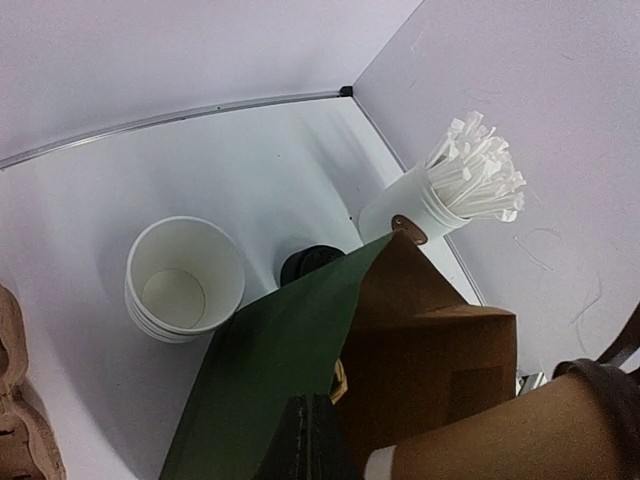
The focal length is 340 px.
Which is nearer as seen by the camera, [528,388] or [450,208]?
[450,208]

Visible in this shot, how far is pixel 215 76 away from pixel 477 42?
1.432 feet

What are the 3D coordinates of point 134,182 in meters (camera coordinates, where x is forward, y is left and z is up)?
(0.382, 0.219, 0.065)

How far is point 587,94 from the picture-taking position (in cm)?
36.7

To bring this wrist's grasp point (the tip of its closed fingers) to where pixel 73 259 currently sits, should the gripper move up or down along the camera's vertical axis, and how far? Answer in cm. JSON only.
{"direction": "up", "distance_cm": 2.5}

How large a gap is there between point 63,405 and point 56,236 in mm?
184

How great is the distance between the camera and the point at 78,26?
0.25 meters

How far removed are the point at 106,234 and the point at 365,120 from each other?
0.52m

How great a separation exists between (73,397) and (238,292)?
21.6 centimetres

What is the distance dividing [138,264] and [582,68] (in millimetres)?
622

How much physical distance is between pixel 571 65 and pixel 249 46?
1.618 ft

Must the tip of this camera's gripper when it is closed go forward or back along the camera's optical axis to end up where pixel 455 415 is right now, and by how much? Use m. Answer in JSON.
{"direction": "forward", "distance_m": 0.094}

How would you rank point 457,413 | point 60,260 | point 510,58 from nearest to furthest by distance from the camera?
1. point 457,413
2. point 60,260
3. point 510,58

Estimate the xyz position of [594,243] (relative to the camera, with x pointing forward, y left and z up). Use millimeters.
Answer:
(428, -473, -15)

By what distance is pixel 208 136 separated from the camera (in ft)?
1.52

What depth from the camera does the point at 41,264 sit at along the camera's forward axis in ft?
0.95

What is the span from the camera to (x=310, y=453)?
6.4cm

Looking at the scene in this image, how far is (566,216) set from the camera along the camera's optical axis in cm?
45.7

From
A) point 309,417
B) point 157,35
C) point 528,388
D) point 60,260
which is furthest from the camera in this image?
point 528,388

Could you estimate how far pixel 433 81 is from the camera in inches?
22.02

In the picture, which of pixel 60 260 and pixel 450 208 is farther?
pixel 450 208

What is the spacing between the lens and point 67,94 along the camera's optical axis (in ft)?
1.03

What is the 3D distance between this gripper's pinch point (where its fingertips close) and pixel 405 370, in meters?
0.15

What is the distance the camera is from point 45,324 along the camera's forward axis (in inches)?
10.59

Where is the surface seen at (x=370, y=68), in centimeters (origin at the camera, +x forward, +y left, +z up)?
(64.6, -12.6, 34.6)

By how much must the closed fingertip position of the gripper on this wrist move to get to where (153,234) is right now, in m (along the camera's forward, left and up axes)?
(0.145, 0.118, 0.053)

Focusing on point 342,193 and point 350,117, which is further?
point 350,117
